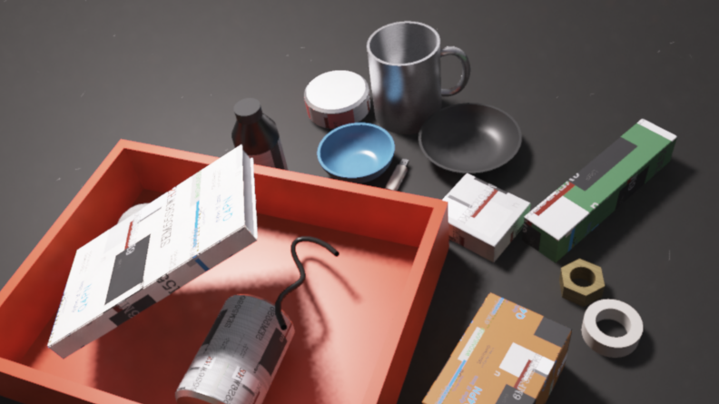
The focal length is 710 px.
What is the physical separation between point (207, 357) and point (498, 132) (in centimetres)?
45.1

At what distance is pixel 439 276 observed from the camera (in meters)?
0.755

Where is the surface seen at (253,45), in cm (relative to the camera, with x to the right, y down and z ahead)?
(-16.0, -23.6, 106.9)

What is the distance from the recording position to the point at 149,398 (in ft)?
2.271

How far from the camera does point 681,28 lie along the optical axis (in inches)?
38.80

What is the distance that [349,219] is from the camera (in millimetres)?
785

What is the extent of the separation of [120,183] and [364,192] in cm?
30.5

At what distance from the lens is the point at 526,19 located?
3.405 ft

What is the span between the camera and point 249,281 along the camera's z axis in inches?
30.42

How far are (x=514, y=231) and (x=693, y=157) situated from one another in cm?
24.0

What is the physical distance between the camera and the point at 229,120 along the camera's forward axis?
960mm

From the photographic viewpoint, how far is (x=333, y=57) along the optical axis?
1.028 meters

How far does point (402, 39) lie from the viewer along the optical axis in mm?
897

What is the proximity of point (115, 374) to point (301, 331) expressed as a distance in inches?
7.55

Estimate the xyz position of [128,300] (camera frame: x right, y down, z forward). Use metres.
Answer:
(-0.203, 0.087, 0.620)

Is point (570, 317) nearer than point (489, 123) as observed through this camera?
Yes

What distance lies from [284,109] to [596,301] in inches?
18.93

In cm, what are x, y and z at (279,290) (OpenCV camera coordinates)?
(-8.6, 9.4, 76.1)

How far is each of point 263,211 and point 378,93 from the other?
0.203 meters
